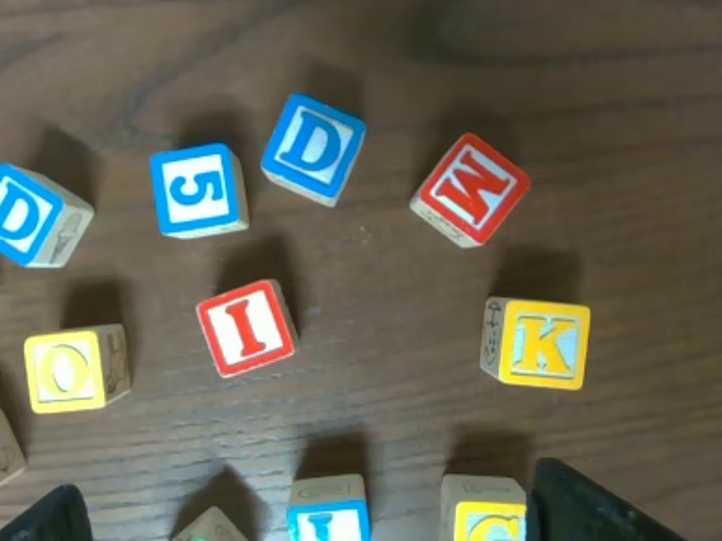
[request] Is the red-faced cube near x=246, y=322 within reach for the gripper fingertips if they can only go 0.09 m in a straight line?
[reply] No.
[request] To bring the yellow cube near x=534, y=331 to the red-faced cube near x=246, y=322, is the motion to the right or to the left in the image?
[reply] Left.
